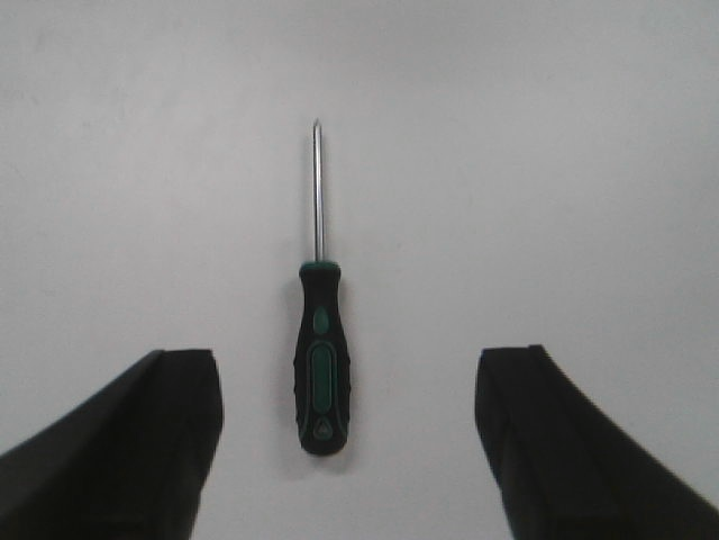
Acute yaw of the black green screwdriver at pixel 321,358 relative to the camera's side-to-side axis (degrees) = 88°
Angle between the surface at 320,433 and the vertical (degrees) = 74°
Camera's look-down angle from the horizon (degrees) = 76°
